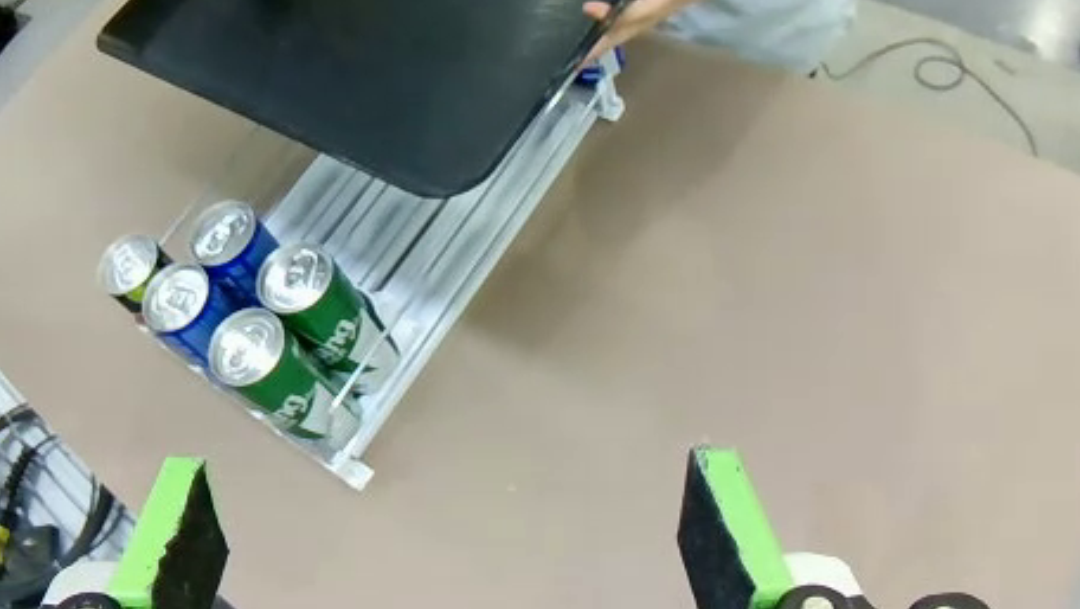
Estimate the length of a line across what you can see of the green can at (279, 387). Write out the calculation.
Real span ≈ 4.5 cm
Edge pixels: (258, 409), (309, 358)
Span in the image = √((309 - 258)² + (409 - 358)²) = 72 px
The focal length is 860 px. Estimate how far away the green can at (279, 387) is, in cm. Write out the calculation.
Depth = focal length × real span / span in the image = 860 × 4.5 / 72 = 53.8 cm
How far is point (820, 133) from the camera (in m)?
0.648
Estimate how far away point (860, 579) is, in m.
0.458
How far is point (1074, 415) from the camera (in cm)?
46.7
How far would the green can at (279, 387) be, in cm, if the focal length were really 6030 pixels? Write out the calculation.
Depth = focal length × real span / span in the image = 6030 × 4.5 / 72 = 376.9 cm
